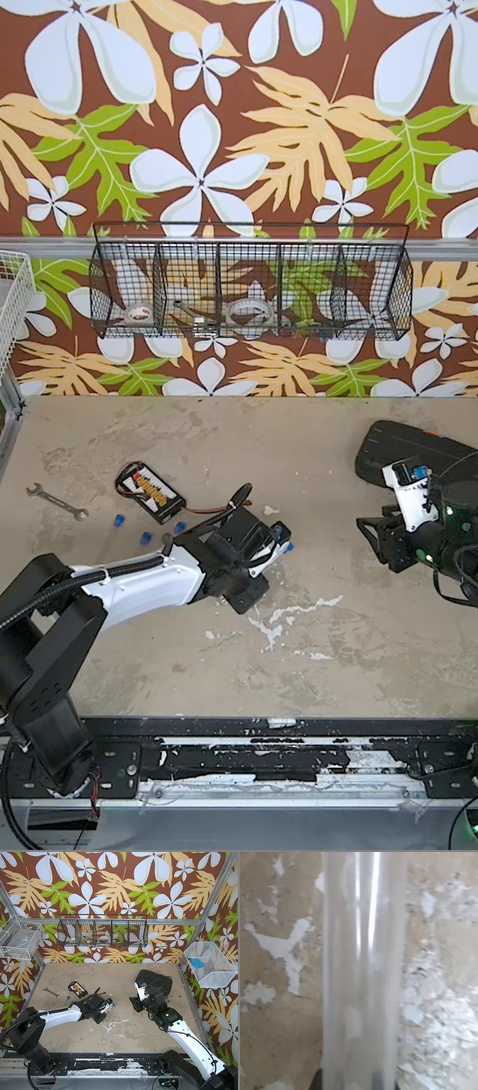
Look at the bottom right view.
(1) Pixel <301, 992> — depth, in cm?
Solution: 12.7cm
(2) the depth at pixel <425, 996>, in cm?
Solution: 12.6cm
(3) Camera-to-pixel <444, 1023> range, in cm?
Solution: 12.7cm
(4) How much distance separates the camera from pixel <311, 1009>, in cm?
Solution: 12.8cm
(5) how far away is pixel <243, 875> from the camera in this shot
Use cm.
Solution: 12.0cm
